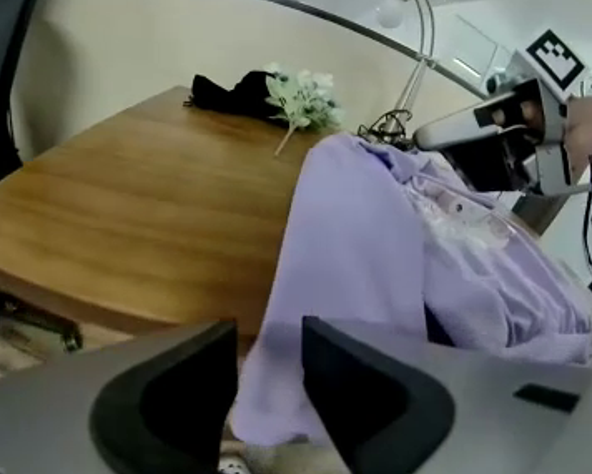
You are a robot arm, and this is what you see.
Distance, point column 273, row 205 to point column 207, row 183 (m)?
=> Approx. 0.07 metres
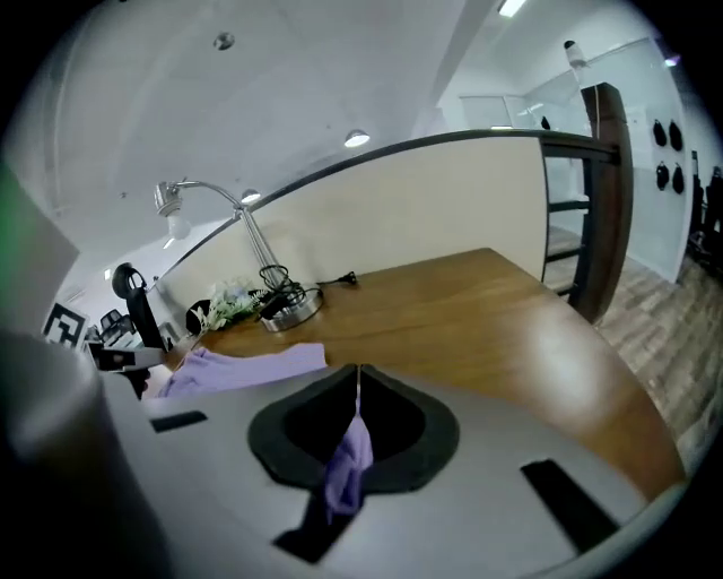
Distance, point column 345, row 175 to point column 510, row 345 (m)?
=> Approx. 0.41 metres
